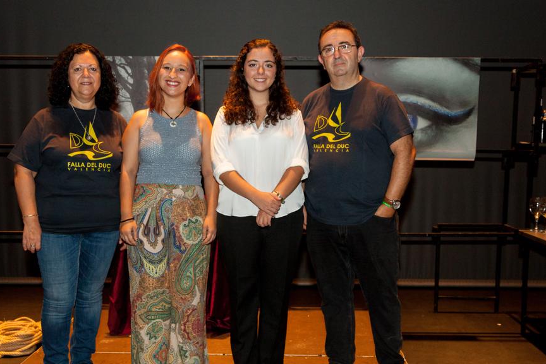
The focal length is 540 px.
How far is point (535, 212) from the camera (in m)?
3.697
